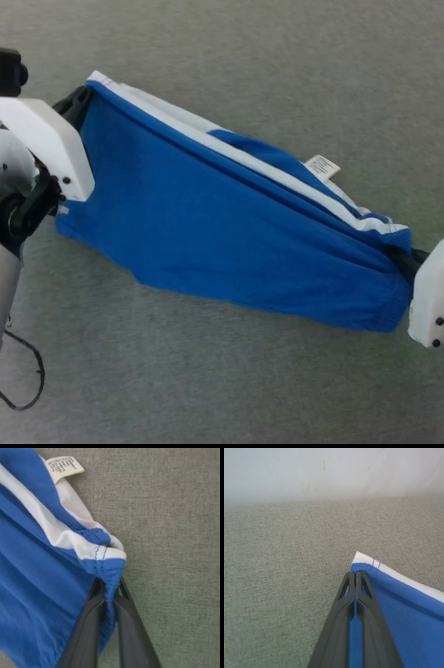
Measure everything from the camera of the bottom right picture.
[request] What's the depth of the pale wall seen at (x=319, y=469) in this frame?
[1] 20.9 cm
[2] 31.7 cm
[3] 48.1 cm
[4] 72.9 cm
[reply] 2
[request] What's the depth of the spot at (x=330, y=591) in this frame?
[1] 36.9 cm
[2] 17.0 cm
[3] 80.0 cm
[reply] 2
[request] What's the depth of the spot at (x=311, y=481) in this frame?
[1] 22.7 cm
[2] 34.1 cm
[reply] 2
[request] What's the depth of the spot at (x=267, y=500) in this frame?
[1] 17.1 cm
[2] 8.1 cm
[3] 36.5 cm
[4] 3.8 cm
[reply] 3
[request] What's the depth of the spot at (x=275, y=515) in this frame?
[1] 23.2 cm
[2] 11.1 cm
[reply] 1
